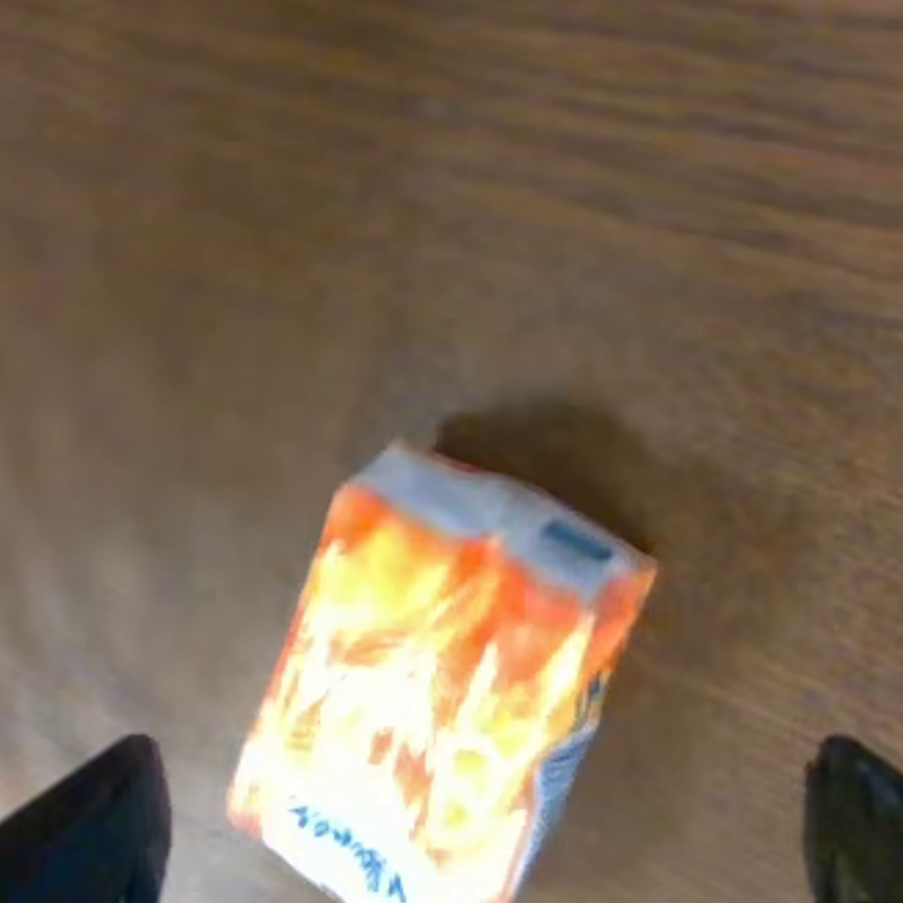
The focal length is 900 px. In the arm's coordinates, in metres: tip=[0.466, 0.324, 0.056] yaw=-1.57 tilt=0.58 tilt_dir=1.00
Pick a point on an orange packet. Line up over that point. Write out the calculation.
Orange packet: at (470, 600)
Going straight down, the gripper lands at: (623, 653)
Gap right in the picture ≈ -0.022 m
Gap up in the picture ≈ 0.007 m
Picture right, in the arm's axes = (cos(yaw), sin(yaw)) = (cos(-1.57), sin(-1.57)) = (0.001, -1.000)
Picture up, in the arm's axes = (-sin(yaw), cos(yaw)) = (1.000, 0.001)
Move = gap right * picture right + gap up * picture up = -0.022 * (0.001, -1.000) + 0.007 * (1.000, 0.001) = (0.007, 0.022) m
Goal = tip + move = (0.466, 0.324) + (0.007, 0.022) = (0.473, 0.346) m
Length of the move = sqrt(0.007^2 + 0.022^2) = 0.023 m
Lined up before the move (within 0.02 m)? 0.023 >= 0.02, so no
